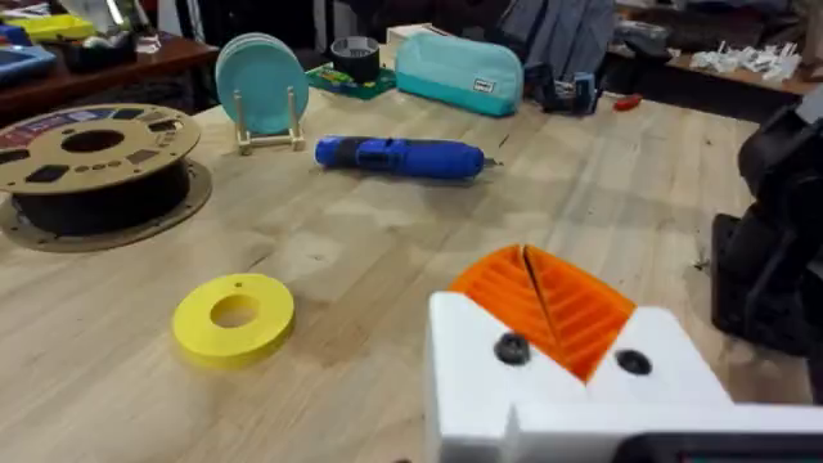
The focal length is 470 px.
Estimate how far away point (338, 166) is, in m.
0.584
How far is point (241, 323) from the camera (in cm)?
37.2
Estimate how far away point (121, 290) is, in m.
0.396
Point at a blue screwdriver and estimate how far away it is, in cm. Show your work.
Location: (400, 154)
Edges: (314, 152), (486, 162)
Size in pixels = √((486 - 314)² + (162 - 152)²) = 172 px
True size ≈ 20.8 cm
Depth = focal length × true size / size in pixels = 470 × 20.8 / 172 = 56.8 cm
